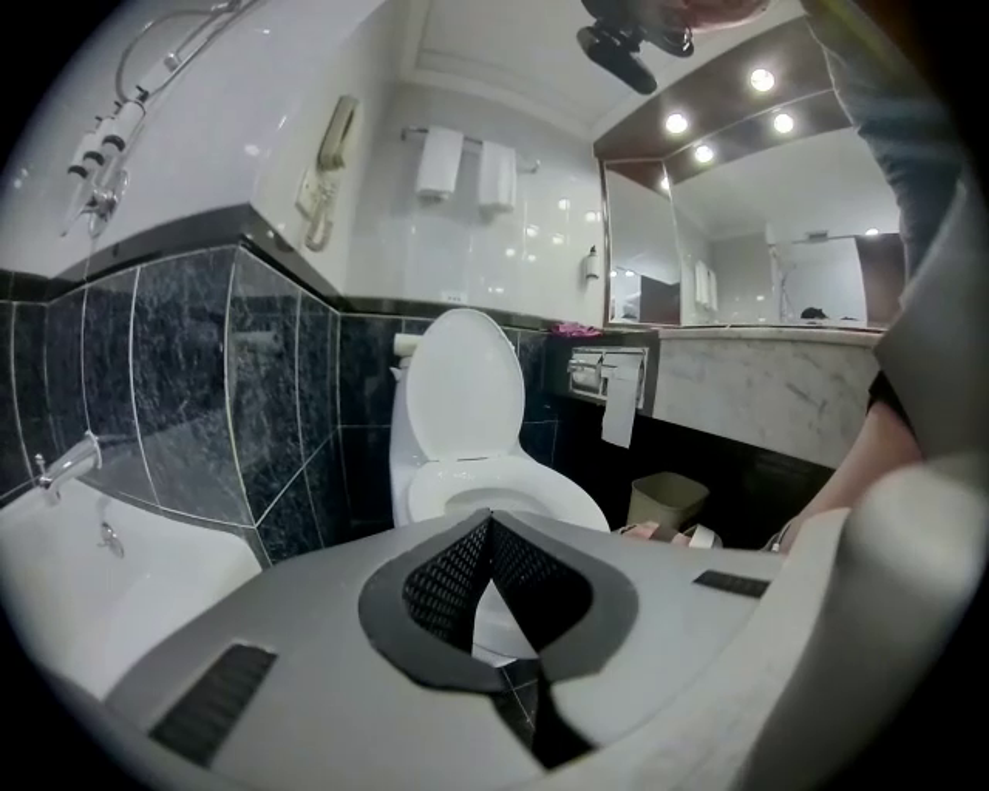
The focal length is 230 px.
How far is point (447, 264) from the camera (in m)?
0.815
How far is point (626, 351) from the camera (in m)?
0.616
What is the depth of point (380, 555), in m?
0.064
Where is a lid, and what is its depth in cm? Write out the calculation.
Pixel: (465, 394)
Opposite edges: (409, 389), (521, 379)
Size in the image = √((521 - 409)² + (389 - 379)²) = 112 px
Actual size ≈ 34.2 cm
Depth = focal length · actual size / size in the image = 230 · 34.2 / 112 = 70.2 cm
